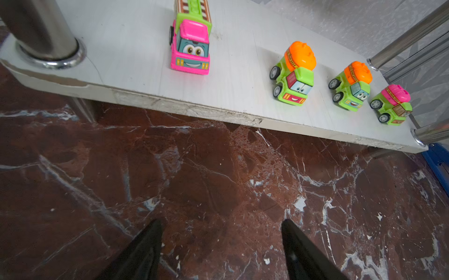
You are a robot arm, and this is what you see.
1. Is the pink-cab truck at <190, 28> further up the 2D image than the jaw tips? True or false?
True.
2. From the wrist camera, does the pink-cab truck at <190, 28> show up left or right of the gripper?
The pink-cab truck at <190, 28>? left.
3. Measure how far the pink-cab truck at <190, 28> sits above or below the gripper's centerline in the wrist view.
You need 10.3 centimetres up.
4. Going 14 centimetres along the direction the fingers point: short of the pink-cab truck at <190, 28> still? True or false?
false
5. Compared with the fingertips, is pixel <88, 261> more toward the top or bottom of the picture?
Pixel <88, 261> is closer to the bottom edge than the fingertips.
